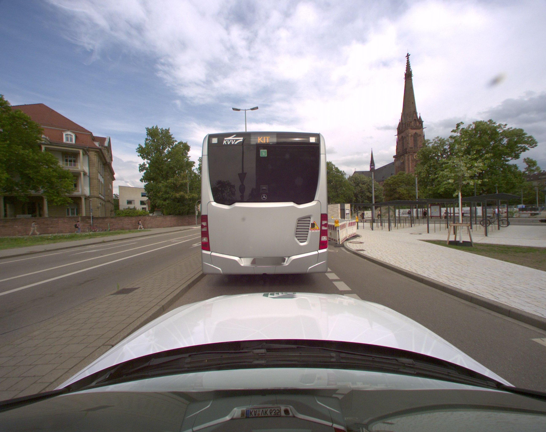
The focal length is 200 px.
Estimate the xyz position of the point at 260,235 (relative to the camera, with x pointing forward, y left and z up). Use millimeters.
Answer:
(3917, 313, -386)

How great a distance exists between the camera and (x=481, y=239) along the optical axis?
11.6 m

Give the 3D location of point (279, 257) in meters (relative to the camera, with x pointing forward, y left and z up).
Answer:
(3.95, -0.06, -0.81)

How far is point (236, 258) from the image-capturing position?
3.90 metres

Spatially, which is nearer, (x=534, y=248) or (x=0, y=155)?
(x=534, y=248)

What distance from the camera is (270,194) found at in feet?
12.8

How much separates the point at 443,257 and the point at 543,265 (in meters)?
2.33

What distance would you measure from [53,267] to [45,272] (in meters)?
1.17

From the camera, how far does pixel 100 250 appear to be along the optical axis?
12.2 metres

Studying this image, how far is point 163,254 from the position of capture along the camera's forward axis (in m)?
9.30

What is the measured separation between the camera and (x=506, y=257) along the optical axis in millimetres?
7026

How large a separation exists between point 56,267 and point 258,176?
30.2 feet

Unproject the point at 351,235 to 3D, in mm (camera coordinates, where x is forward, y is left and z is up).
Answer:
(12553, -4598, -1234)

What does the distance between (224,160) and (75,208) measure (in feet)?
163

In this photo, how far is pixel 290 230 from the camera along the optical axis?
3.91m

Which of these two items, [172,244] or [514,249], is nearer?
[514,249]

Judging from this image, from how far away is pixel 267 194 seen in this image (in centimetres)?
394

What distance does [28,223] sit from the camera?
2576 centimetres

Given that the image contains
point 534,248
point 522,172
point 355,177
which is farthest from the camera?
point 355,177

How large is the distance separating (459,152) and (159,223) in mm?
41335

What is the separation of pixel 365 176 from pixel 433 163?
86.4 ft

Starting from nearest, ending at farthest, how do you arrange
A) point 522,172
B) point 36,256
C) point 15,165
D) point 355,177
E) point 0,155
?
point 36,256, point 0,155, point 15,165, point 522,172, point 355,177

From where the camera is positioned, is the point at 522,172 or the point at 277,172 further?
the point at 522,172
